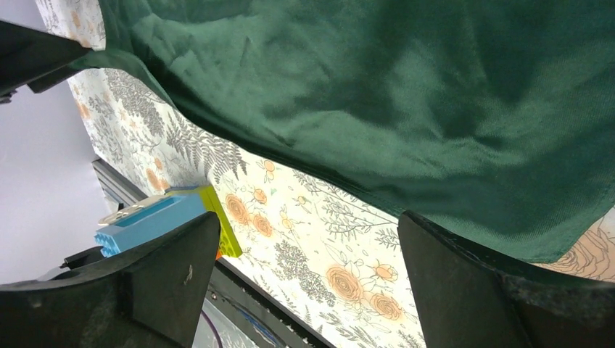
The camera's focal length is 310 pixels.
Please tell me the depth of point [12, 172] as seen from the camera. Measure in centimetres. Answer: Looks like 59.3 cm.
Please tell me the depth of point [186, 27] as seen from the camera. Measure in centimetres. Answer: Looks like 27.4 cm.
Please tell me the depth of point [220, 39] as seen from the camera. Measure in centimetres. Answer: Looks like 25.3 cm.
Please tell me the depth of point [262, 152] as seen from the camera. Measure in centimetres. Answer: Looks like 27.8 cm.
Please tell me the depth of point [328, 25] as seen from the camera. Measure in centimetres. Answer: Looks like 18.6 cm.
